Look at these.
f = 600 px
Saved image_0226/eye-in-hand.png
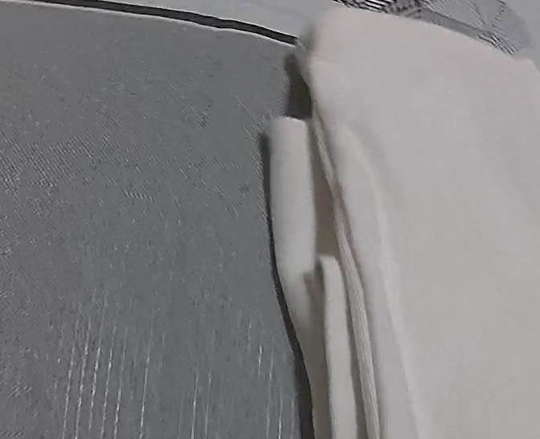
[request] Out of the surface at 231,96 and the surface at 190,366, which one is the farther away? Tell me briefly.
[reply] That's the surface at 231,96.
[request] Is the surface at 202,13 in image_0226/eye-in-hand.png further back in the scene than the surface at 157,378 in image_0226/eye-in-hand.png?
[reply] Yes
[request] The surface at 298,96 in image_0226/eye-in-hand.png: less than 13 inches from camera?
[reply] Yes
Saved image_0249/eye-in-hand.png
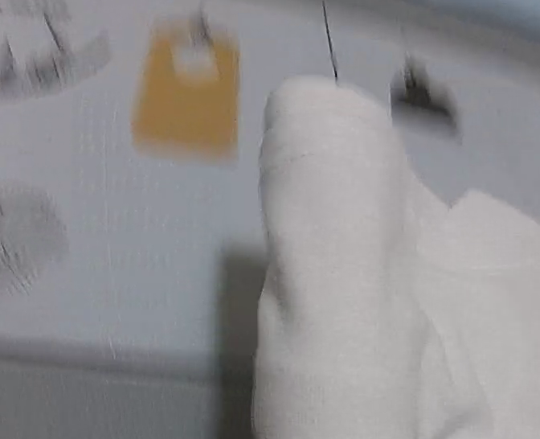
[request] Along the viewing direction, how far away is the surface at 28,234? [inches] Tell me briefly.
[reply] I'd estimate 10.5 inches.
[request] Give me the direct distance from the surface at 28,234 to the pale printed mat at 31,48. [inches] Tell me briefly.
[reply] I get 5.8 inches.
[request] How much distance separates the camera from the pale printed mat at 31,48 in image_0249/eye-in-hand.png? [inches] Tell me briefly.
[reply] Somewhere near 13.7 inches.
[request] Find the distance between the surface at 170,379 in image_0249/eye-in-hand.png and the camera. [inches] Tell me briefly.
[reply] Somewhere near 9.4 inches.
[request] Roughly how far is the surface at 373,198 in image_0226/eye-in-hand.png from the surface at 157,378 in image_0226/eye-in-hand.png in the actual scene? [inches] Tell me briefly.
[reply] That's roughly 3.5 inches.
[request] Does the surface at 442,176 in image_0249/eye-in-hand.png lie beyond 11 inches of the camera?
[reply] Yes
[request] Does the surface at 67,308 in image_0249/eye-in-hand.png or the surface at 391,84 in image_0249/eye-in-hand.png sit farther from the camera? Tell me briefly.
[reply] That would be the surface at 391,84 in image_0249/eye-in-hand.png.
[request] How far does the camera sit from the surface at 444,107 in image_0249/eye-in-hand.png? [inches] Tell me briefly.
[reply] Its depth is about 16.8 inches.
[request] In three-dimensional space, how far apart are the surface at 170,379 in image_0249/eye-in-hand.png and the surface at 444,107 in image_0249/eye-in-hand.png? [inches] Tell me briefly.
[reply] Straight line: 11.5 inches.
